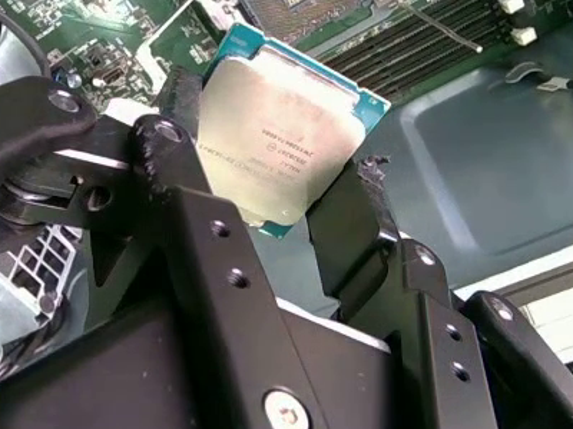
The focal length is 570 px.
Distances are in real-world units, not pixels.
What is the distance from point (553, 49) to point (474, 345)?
0.830ft

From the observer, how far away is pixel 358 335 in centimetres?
9.3

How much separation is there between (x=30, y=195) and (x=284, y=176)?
0.070m

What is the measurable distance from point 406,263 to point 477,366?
0.093ft

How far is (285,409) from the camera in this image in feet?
0.216

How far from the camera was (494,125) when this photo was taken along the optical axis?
0.949 ft

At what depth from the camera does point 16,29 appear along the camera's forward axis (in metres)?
0.281

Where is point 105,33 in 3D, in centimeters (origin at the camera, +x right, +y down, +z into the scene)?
(-9.8, -9.8, 29.4)

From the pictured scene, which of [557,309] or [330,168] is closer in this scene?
[330,168]

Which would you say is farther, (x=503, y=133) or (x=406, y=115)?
(x=406, y=115)

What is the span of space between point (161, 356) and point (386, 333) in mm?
47

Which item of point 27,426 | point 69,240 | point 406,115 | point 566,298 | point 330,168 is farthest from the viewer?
point 69,240

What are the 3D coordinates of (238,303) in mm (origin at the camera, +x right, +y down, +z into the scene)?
(-6, 12, 75)

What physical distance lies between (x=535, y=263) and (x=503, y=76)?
14.3cm

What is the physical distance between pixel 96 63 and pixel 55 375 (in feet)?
0.880

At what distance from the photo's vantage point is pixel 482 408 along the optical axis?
8.5 cm

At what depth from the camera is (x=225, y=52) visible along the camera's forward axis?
0.144 metres

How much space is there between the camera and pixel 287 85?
14.0 cm

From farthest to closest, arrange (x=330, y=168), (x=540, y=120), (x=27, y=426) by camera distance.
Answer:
(x=540, y=120), (x=330, y=168), (x=27, y=426)

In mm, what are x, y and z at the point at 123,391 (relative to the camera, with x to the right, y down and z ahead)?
(-18, 20, 64)

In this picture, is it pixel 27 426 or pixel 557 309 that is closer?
pixel 27 426

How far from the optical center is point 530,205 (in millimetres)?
244

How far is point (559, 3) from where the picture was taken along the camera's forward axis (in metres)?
0.301
